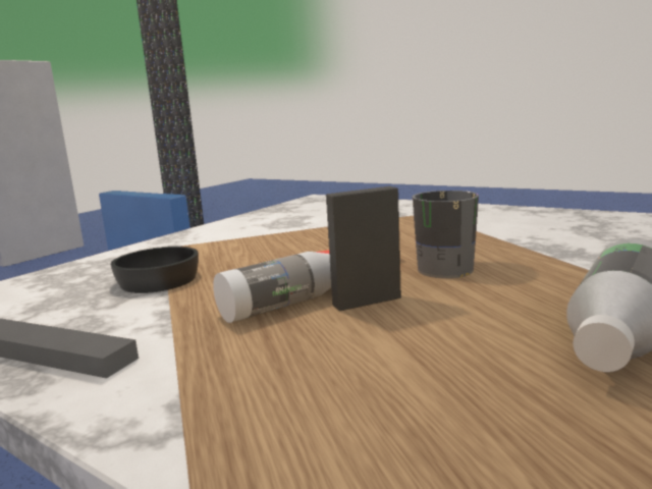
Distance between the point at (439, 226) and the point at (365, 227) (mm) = 97
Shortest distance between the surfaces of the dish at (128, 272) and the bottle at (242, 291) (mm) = 92
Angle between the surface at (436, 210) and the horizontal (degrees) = 87
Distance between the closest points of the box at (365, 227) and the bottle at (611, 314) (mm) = 145
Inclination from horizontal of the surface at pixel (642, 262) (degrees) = 20
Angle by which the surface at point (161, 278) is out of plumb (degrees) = 12
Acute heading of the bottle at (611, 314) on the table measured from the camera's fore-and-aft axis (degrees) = 36
